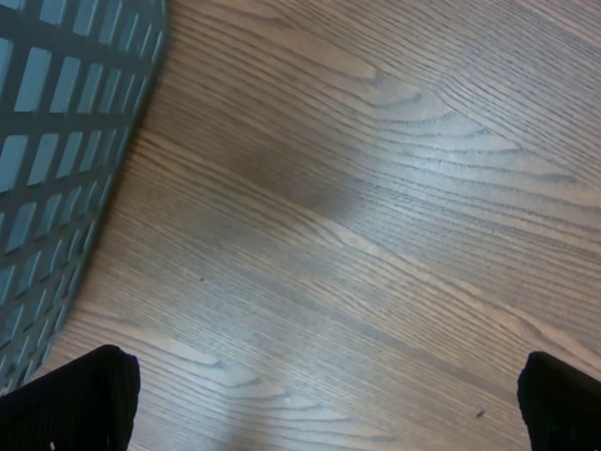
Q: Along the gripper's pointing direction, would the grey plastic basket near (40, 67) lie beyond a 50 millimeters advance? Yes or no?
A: yes
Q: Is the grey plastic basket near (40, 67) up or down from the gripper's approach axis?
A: up
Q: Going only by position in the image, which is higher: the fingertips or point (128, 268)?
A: point (128, 268)
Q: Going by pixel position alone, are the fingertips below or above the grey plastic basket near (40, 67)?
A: below
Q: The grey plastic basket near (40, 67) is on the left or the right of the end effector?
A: left
